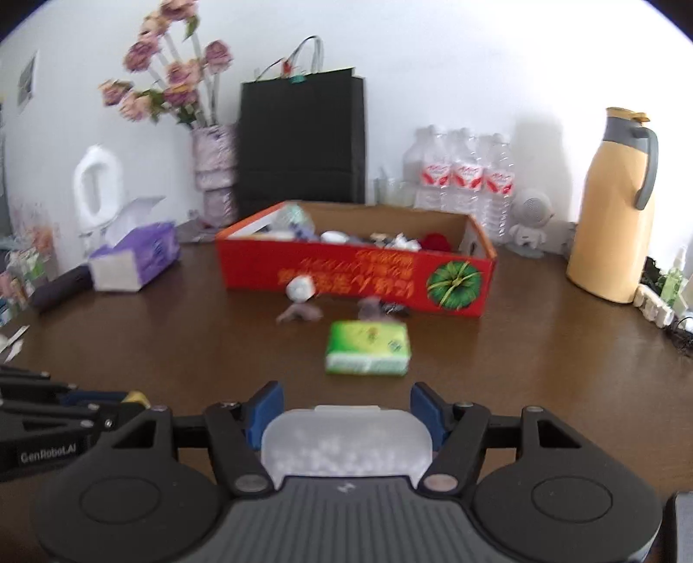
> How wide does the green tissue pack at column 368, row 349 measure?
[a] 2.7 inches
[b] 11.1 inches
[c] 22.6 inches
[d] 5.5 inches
a
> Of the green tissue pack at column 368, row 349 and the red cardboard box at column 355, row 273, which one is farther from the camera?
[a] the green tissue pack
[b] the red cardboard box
b
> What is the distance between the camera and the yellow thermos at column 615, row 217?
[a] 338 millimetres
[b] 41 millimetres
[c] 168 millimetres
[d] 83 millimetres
a
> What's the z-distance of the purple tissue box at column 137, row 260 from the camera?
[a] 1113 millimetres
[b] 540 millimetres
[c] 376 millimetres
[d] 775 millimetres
c
